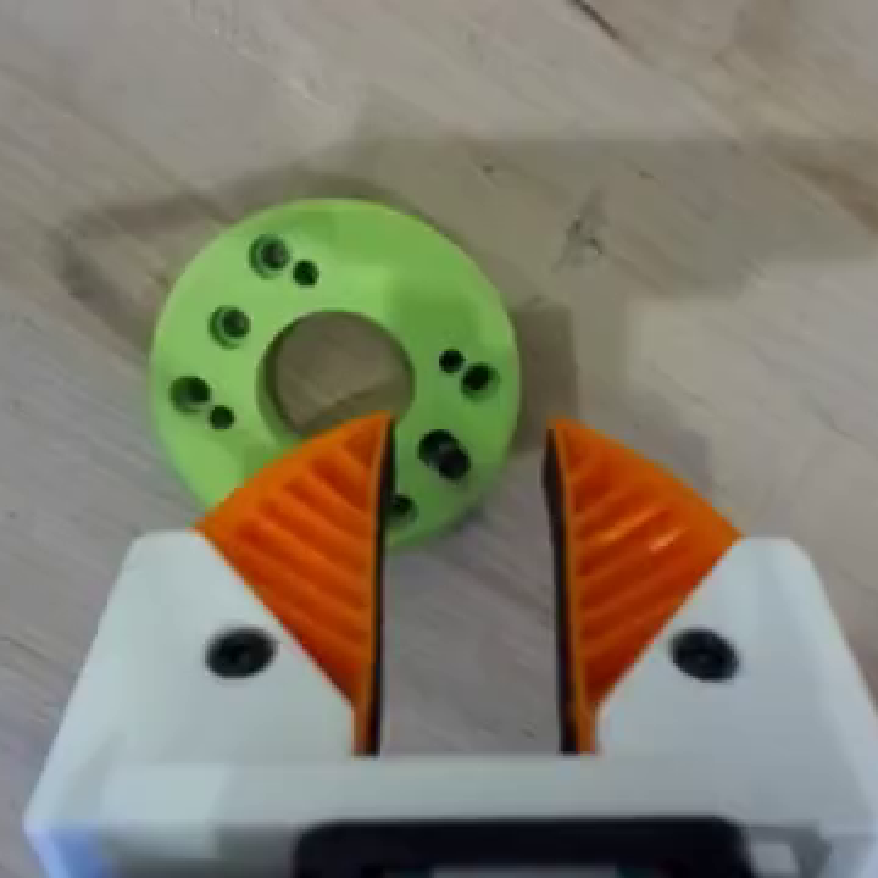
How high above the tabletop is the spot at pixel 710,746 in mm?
Its height is 151 mm.
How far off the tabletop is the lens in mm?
It's 232 mm up.
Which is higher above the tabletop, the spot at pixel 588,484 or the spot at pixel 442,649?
It's the spot at pixel 588,484.
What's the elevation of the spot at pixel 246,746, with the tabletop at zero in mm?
It's 146 mm up.
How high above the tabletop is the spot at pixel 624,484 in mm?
It's 102 mm up.
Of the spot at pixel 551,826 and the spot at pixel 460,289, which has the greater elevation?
The spot at pixel 551,826 is higher.
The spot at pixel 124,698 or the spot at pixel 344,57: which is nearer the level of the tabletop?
It's the spot at pixel 344,57.
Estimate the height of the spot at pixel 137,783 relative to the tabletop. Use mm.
Its height is 149 mm.
